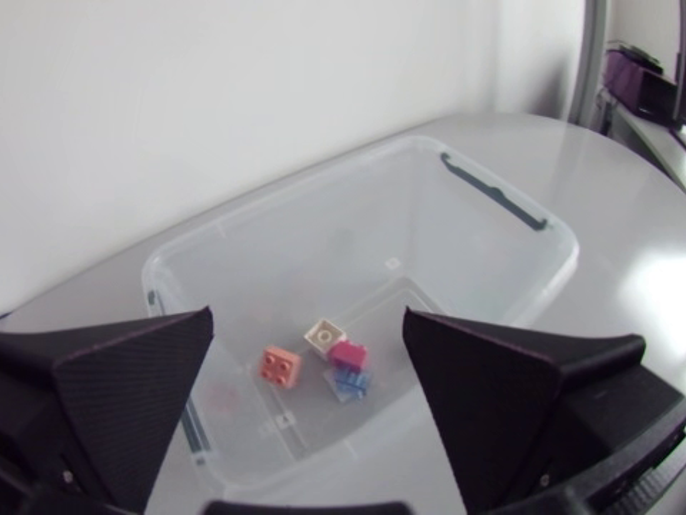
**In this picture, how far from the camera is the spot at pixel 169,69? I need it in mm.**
349

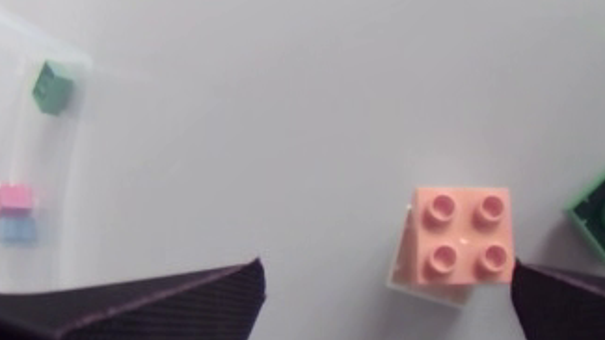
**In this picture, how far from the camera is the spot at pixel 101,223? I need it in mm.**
265

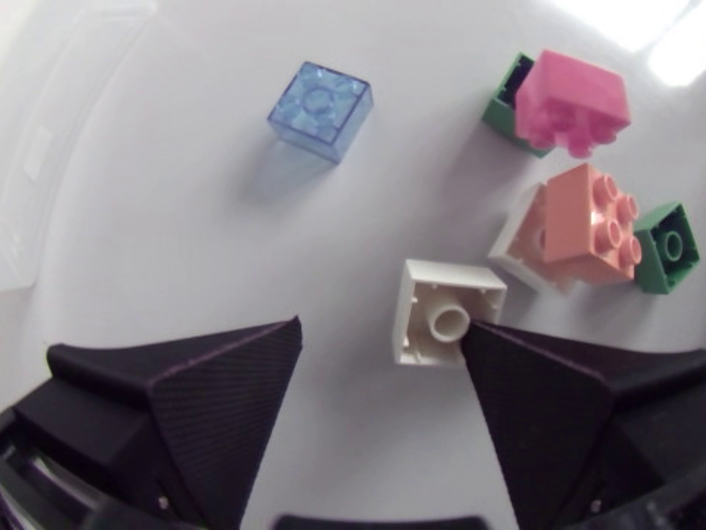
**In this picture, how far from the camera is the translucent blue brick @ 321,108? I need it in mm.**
118

